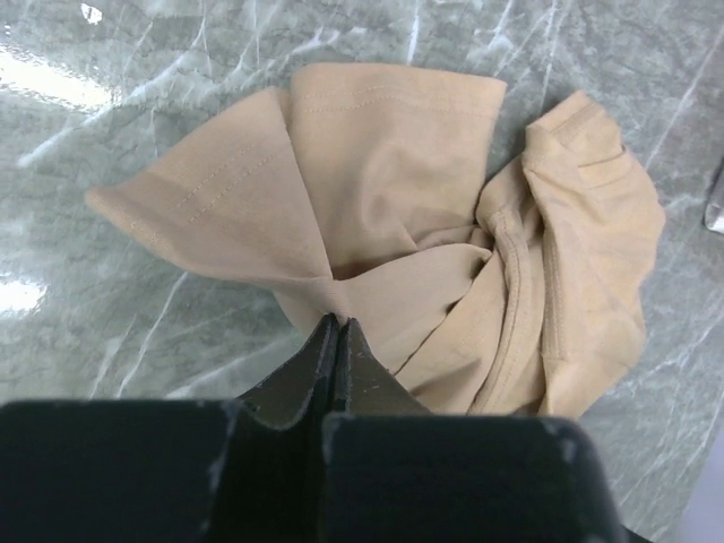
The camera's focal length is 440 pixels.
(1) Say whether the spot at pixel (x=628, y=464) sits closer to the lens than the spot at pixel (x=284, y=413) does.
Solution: No
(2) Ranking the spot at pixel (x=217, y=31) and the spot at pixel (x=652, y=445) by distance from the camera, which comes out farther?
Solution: spot at pixel (x=652, y=445)
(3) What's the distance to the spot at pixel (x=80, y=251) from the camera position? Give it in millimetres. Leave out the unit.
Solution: 194
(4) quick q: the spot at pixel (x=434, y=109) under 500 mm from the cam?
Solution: Yes
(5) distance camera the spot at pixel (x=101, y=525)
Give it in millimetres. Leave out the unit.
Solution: 29
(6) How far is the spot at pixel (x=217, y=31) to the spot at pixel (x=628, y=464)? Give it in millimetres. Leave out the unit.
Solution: 576
